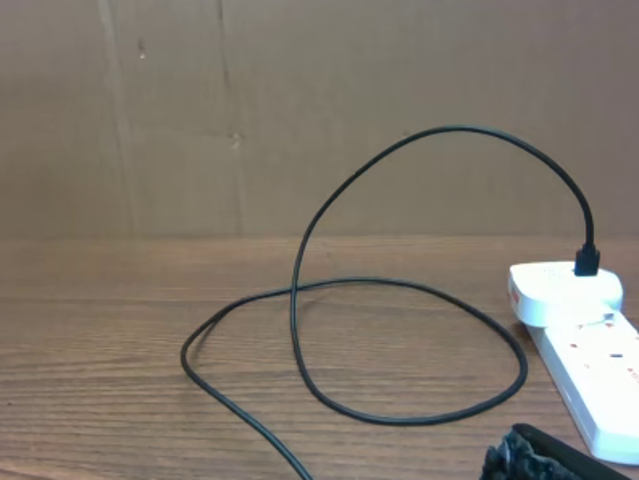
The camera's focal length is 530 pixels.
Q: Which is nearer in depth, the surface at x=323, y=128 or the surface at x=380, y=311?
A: the surface at x=380, y=311
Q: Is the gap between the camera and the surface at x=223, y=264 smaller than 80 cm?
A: yep
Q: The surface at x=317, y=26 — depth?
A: 55.8 cm
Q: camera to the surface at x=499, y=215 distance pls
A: 61.5 cm
